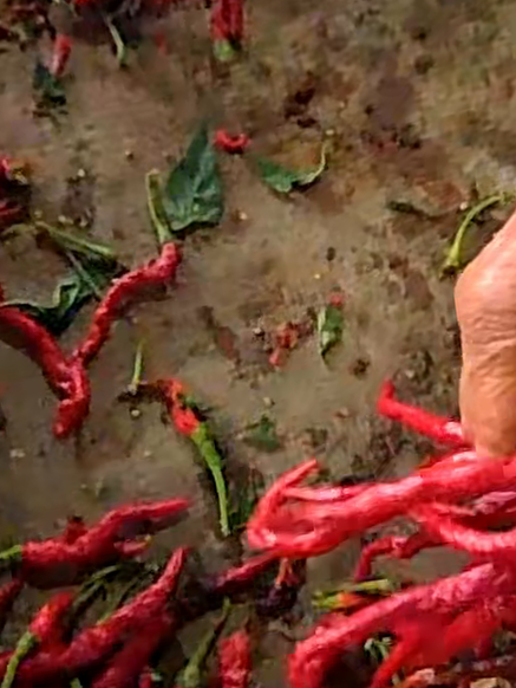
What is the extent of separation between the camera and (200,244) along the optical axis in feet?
1.45

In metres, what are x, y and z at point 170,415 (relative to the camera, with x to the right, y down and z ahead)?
(-0.043, 0.035, 0.410)

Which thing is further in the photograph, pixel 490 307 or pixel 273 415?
pixel 273 415

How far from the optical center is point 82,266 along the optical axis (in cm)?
44.0

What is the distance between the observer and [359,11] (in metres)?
0.48

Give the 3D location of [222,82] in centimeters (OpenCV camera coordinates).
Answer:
(-1.9, -13.7, 46.6)

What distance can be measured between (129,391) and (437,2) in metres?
0.27

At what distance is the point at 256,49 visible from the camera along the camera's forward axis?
0.47 meters

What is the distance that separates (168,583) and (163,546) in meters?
0.02

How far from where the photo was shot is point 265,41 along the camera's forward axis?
47.2 cm

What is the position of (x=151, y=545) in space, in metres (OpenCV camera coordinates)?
(-0.051, 0.096, 0.394)

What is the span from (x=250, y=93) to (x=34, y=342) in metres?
0.17

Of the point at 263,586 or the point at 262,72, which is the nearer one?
the point at 263,586

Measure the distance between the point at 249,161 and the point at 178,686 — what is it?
10.41 inches

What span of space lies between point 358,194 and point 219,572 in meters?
0.21

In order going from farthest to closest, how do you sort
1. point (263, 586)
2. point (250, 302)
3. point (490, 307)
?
point (250, 302)
point (263, 586)
point (490, 307)

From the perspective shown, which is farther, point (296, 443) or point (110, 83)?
point (110, 83)

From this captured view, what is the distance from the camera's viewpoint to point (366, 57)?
0.47m

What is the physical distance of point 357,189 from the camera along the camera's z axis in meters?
0.45

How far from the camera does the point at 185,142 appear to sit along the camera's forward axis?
0.46 m

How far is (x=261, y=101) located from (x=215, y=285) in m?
0.10

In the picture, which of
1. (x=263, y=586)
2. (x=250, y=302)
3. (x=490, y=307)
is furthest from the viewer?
(x=250, y=302)

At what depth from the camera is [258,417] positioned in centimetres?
41.6
